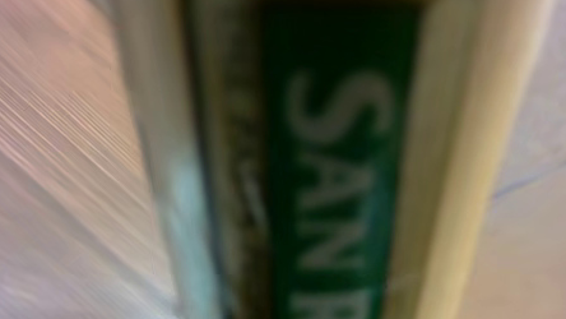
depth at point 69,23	41.5 cm
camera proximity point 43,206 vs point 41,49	point 43,206
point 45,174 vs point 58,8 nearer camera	point 45,174
